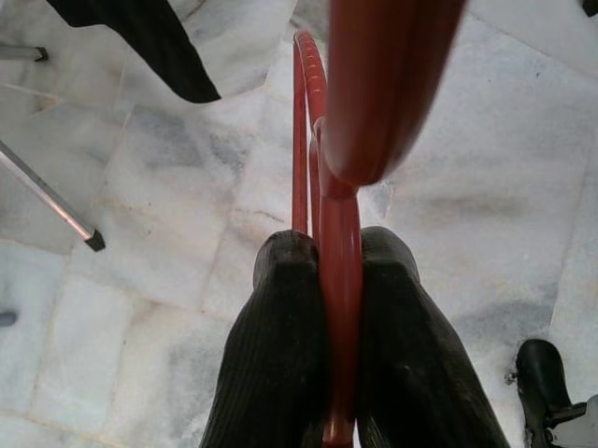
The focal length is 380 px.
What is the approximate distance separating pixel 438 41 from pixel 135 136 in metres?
0.829

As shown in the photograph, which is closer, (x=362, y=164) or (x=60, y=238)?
(x=362, y=164)

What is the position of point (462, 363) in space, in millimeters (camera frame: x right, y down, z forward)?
(24, 21, 58)

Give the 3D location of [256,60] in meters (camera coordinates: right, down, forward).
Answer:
(-0.099, -0.348, 0.788)

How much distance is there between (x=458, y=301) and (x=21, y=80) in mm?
1029

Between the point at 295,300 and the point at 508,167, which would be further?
the point at 508,167

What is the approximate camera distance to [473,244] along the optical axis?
0.686 metres

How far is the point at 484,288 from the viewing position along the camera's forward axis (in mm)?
670

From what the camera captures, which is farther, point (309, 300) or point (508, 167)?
point (508, 167)

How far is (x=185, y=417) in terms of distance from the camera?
2.194ft

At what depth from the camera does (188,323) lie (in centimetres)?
69.7

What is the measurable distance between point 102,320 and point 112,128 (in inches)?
15.43

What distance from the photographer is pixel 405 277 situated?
6.9 cm

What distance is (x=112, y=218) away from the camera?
2.447 ft

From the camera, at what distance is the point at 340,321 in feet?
0.216

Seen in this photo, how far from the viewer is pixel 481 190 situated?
0.703 metres

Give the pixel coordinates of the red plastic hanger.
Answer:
(338,225)

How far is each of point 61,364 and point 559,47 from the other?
1138mm
